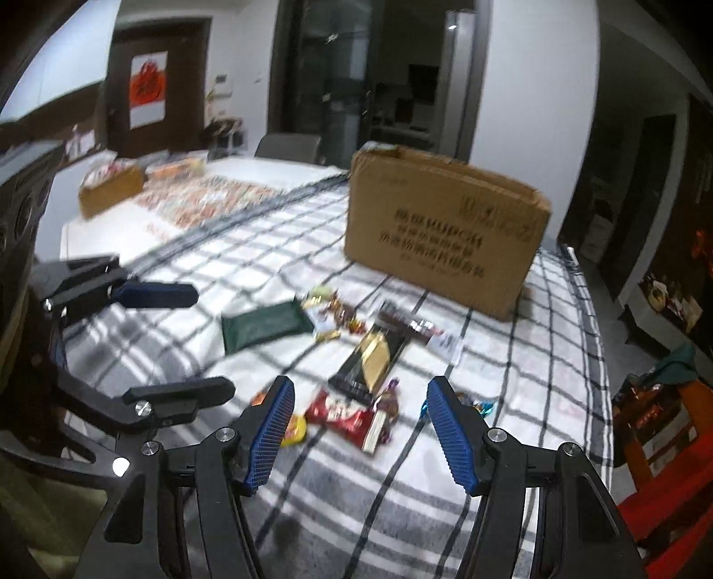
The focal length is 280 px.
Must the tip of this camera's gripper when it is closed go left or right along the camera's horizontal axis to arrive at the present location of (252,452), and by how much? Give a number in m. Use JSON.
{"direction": "left", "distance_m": 0.034}

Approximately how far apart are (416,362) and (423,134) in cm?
356.1

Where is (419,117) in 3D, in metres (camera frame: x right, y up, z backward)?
(0.803, 2.586, -3.057)

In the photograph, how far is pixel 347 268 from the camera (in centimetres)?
36.7

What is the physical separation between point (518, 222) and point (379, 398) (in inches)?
8.45

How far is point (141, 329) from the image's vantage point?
24.1 centimetres

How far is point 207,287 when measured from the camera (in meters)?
0.308

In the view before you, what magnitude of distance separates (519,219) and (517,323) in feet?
0.464

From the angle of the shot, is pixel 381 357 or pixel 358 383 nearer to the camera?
pixel 358 383

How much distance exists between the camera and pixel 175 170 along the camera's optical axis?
2.374ft

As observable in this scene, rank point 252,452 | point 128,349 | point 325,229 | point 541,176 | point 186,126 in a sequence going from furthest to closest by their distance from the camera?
point 186,126 > point 541,176 > point 325,229 > point 128,349 > point 252,452

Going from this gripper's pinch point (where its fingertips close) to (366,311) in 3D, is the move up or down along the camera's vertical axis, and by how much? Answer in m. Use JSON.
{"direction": "up", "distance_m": 0.031}

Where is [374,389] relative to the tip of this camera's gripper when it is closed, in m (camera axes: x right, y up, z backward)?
(0.010, -0.031, -0.089)

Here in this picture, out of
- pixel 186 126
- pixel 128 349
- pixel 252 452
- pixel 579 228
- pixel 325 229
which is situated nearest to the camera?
pixel 252 452

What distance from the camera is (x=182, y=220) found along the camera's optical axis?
47.7 cm

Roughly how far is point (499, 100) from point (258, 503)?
1623 mm

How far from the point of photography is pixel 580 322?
1.068 ft

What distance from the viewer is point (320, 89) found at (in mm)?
1501

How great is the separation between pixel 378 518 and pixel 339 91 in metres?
2.081

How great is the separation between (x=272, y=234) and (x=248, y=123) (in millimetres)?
2154

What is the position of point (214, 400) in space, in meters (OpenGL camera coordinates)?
(-0.069, -0.045, -0.112)

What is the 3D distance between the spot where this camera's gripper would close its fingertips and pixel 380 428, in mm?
74

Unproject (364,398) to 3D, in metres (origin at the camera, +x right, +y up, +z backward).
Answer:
(0.003, -0.074, -0.213)

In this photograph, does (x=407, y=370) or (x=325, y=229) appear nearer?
(x=407, y=370)

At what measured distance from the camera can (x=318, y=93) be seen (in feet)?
5.015

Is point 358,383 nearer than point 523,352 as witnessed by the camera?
Yes

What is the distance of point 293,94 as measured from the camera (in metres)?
1.612
